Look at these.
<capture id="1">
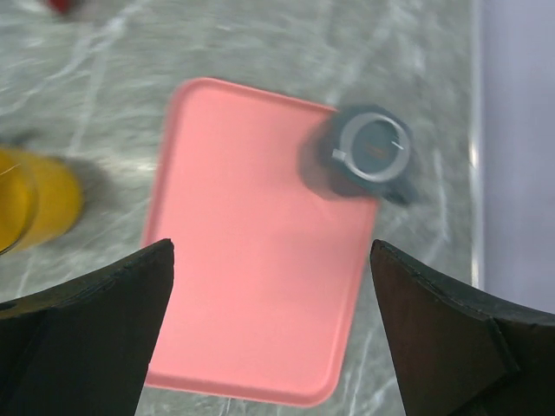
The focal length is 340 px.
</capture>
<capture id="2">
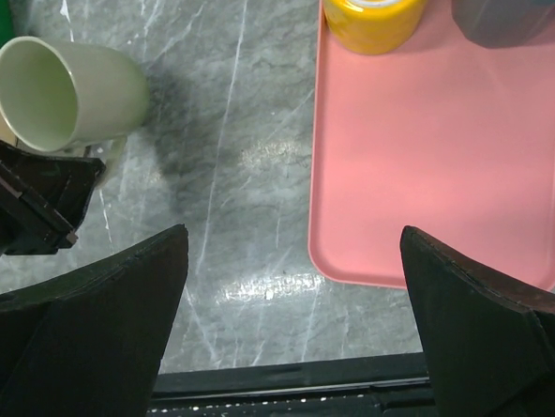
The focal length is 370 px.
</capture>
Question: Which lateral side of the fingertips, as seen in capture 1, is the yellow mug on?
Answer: Left.

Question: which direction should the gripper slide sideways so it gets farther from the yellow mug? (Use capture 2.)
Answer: Left.

